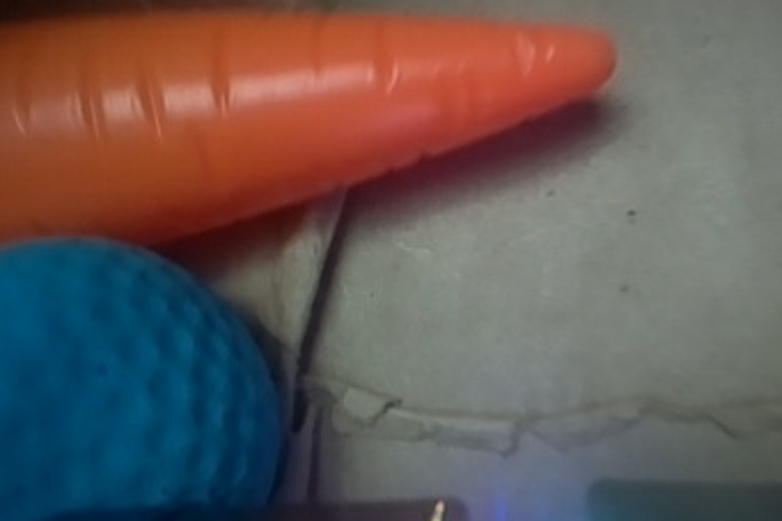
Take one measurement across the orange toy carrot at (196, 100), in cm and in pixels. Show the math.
True size ≈ 2.3 cm
Edge pixels: (179, 11), (221, 225)
Size in pixels = √((221 - 179)² + (225 - 11)²) = 218 px
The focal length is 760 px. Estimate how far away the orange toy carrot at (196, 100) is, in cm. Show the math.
Depth = focal length × true size / size in pixels = 760 × 2.3 / 218 = 8.0 cm
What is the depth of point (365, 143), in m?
0.076
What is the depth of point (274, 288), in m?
0.092
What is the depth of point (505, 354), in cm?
9.2
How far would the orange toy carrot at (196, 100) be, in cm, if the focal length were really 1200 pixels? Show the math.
Depth = focal length × true size / size in pixels = 1200 × 2.3 / 218 = 12.7 cm
